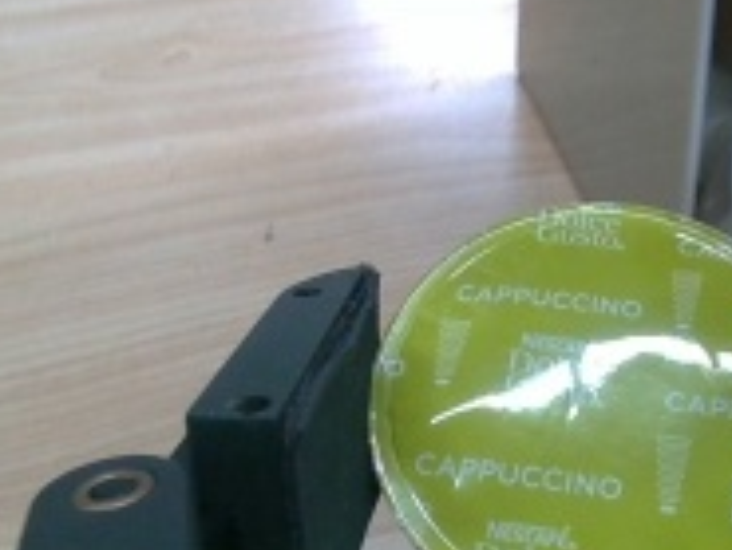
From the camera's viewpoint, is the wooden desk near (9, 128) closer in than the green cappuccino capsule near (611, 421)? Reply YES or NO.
NO

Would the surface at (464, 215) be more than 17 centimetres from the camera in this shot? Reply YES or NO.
YES

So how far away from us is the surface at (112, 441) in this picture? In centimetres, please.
20.0

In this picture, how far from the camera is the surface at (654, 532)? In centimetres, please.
7.9

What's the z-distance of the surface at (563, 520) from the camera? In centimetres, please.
8.1

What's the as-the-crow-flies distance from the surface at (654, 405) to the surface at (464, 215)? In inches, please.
6.2

